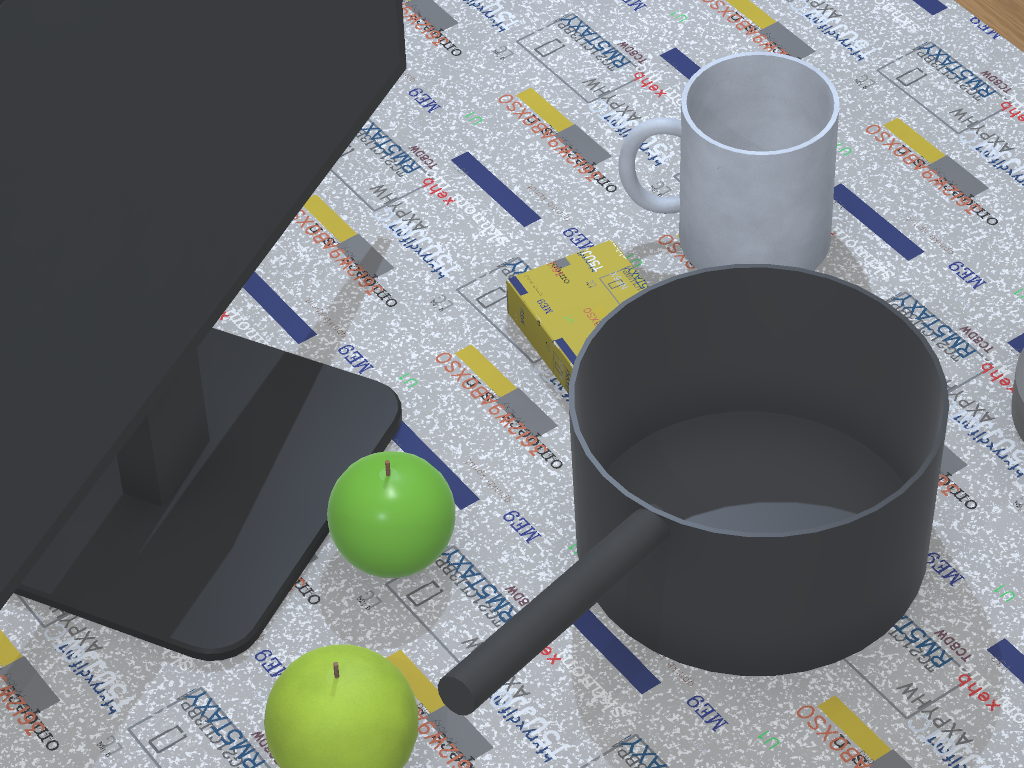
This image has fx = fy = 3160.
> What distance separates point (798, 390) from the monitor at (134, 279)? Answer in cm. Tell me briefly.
Straight-line distance, point (798, 390) to the monitor at (134, 279): 40 cm.
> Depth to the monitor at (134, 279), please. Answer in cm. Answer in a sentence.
Seen from the camera, the monitor at (134, 279) lies at a depth of 162 cm.
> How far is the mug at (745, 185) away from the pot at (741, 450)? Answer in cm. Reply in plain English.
Straight-line distance, the mug at (745, 185) to the pot at (741, 450): 16 cm.
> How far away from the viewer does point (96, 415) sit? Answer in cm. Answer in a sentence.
Along the camera's viewing axis, point (96, 415) is 163 cm out.
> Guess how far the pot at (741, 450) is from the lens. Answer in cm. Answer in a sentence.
Measured from the camera, the pot at (741, 450) is 179 cm away.
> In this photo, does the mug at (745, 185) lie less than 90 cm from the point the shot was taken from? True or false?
False.
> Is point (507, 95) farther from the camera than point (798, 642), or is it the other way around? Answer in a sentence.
When point (507, 95) and point (798, 642) are compared by camera distance, the farther is point (507, 95).
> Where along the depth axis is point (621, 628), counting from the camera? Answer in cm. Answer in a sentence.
Looking through the camera, point (621, 628) is about 170 cm away.
